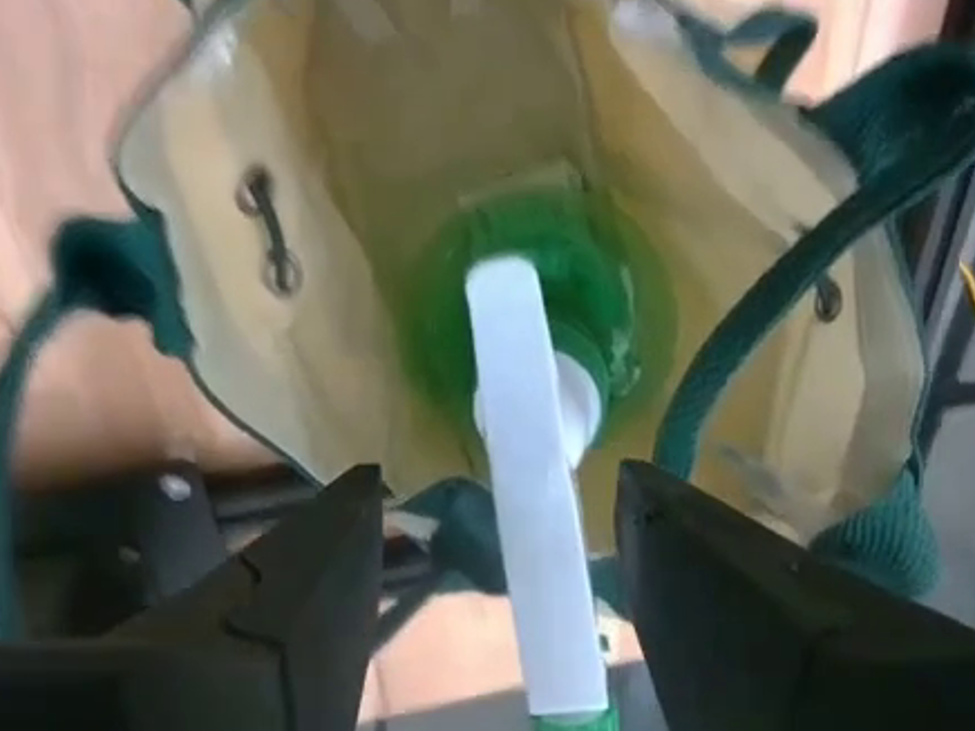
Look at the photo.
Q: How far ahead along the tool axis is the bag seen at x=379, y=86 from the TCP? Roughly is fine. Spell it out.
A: One hundred fifty-four millimetres
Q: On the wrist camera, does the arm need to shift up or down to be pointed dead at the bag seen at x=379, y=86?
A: Up
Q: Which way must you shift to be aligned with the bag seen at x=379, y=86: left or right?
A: Left
